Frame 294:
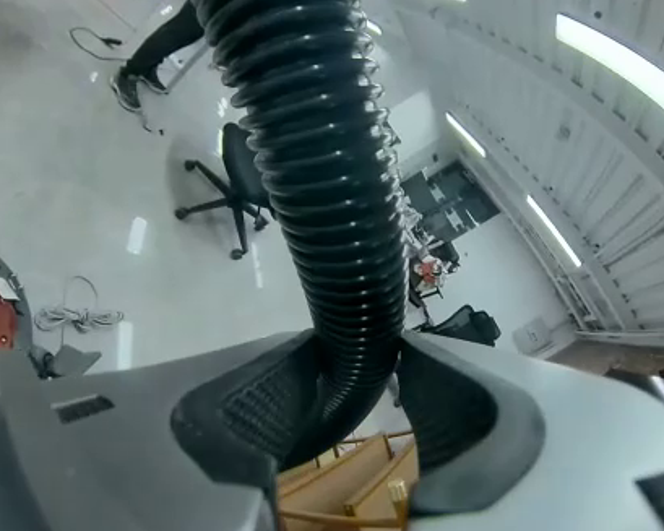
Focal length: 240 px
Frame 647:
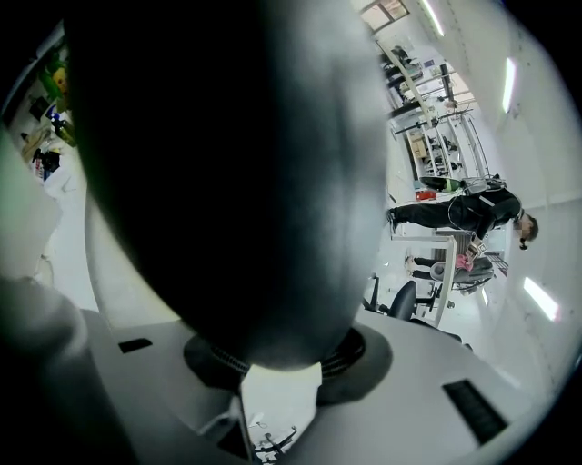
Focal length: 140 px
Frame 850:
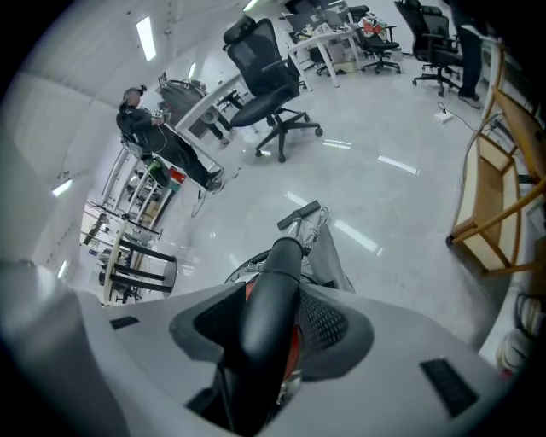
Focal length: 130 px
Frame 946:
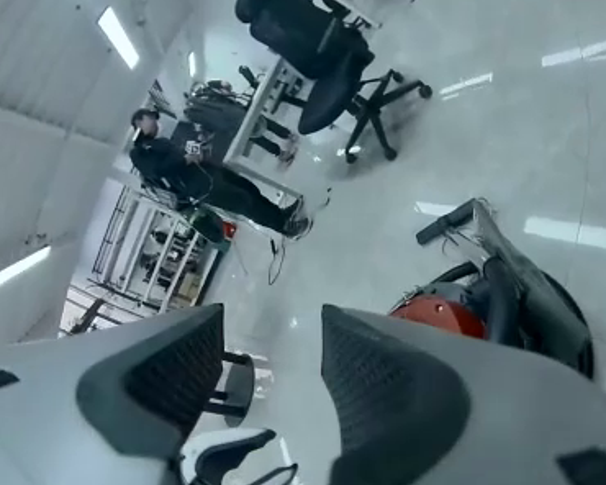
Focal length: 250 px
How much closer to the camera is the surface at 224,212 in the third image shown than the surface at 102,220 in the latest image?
2.7 m
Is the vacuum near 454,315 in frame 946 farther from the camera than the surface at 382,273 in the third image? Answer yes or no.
no
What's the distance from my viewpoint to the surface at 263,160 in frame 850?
roughly 1.2 m
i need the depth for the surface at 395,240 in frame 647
roughly 1.8 m
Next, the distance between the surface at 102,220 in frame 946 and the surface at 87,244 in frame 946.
roughly 0.6 m
